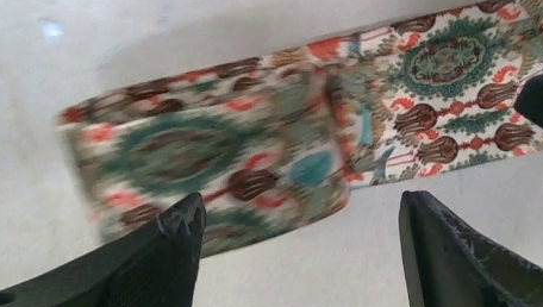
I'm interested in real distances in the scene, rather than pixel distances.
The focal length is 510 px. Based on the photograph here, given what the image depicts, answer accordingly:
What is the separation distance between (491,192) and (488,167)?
0.041ft

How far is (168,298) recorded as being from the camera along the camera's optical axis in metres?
0.119

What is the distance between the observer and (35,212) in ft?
0.739

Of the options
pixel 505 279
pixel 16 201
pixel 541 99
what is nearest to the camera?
pixel 505 279

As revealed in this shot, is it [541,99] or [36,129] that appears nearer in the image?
[541,99]

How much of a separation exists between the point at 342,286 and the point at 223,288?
0.055 m

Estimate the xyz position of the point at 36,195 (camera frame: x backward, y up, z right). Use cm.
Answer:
(-22.2, -1.7, -9.4)

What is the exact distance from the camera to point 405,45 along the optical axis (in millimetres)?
198

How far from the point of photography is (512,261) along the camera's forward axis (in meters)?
0.092

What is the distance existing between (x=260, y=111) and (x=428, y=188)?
0.103 meters

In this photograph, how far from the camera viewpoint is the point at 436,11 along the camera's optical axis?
196 mm

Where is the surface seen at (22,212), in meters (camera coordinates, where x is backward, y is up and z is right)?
(-0.225, -0.023, -0.101)

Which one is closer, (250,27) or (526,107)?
(526,107)

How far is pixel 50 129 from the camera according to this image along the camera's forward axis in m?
0.212

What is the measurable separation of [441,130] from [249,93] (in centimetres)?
9.3

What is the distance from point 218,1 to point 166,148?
0.065 m

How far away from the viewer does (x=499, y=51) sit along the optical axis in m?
0.197

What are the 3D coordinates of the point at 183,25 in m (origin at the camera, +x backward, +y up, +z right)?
(-0.197, 0.049, -0.033)

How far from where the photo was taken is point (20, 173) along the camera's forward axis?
0.717ft

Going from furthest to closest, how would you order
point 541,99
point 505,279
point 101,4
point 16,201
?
1. point 16,201
2. point 101,4
3. point 541,99
4. point 505,279

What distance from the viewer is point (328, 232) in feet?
0.761

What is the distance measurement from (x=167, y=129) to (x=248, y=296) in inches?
4.44

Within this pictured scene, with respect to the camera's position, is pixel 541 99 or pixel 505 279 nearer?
pixel 505 279
